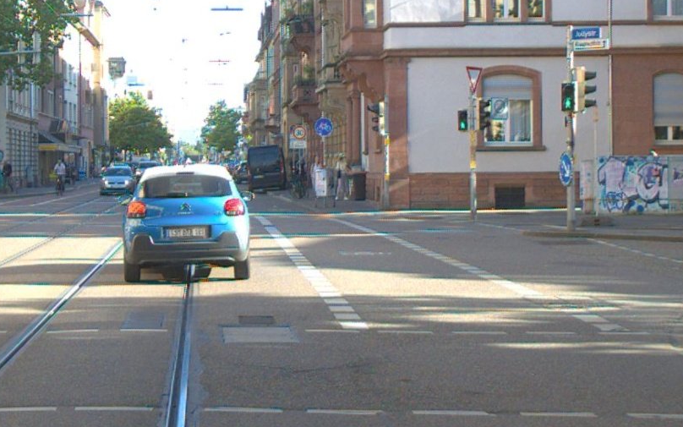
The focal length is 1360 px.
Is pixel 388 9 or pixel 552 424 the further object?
pixel 388 9

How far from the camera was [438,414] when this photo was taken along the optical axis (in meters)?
8.81

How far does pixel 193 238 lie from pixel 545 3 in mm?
29208

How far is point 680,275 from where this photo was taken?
19.6 metres

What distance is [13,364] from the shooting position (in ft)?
34.8

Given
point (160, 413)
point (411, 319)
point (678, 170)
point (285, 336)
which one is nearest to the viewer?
point (160, 413)

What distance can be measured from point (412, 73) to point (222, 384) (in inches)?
1366

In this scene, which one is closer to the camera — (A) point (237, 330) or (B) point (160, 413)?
(B) point (160, 413)

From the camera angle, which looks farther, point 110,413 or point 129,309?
point 129,309

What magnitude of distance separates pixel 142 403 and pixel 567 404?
2.81 meters

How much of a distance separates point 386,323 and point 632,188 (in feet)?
90.8

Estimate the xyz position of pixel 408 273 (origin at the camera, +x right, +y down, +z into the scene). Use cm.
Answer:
(91, 78, 1894)

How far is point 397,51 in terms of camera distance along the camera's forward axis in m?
43.6

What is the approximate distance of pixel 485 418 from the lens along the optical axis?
8.71m

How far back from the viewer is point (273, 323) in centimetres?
1339

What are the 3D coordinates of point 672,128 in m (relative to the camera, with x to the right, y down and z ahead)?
(11.36, -2.81, 48.21)

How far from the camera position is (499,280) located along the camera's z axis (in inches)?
717

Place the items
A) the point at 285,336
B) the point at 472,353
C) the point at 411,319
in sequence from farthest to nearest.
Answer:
1. the point at 411,319
2. the point at 285,336
3. the point at 472,353

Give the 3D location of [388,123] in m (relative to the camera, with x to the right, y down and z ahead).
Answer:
(1.48, -2.73, 43.53)

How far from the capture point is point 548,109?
145ft

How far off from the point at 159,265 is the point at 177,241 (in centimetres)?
74

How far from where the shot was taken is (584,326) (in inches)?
530

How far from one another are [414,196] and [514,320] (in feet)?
98.5
